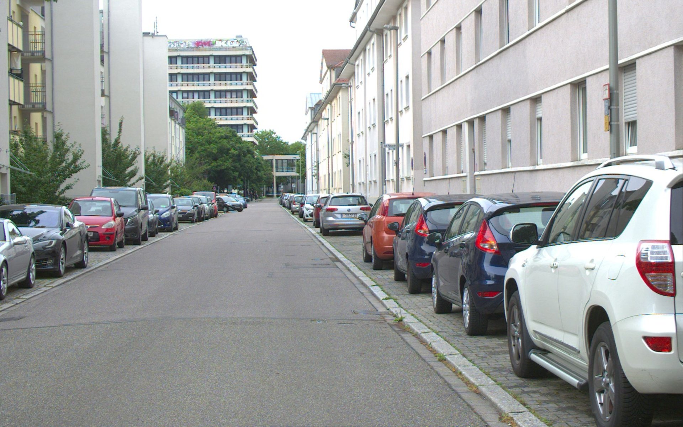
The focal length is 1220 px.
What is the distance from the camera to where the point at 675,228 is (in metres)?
6.74

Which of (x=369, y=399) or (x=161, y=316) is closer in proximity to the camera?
(x=369, y=399)

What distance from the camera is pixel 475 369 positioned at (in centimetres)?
1044

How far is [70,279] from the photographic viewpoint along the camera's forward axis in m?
23.1

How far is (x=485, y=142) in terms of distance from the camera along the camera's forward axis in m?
36.0

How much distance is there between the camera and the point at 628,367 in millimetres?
6767

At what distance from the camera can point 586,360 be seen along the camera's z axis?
7.81 meters

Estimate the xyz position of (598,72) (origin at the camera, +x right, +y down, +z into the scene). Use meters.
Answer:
(4.74, -2.49, 22.29)

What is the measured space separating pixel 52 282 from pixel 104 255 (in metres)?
9.38

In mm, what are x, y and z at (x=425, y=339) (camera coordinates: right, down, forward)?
(926, 1391, 13136)

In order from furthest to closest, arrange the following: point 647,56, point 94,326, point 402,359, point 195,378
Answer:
1. point 647,56
2. point 94,326
3. point 402,359
4. point 195,378

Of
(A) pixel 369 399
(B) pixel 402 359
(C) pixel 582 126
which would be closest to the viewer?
(A) pixel 369 399

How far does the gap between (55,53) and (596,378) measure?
60.5 m

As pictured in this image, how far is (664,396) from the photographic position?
656 cm

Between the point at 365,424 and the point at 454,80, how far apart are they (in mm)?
33663

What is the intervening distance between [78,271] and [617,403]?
63.9ft

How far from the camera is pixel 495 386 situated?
9.51 metres

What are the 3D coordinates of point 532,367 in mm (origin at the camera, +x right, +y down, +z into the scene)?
(1512, 1230, 9530)

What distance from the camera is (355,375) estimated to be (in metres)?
10.4

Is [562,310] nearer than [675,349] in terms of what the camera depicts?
No

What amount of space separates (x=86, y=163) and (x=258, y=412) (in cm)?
4981

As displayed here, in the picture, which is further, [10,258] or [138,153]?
[138,153]

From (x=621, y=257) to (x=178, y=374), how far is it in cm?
452
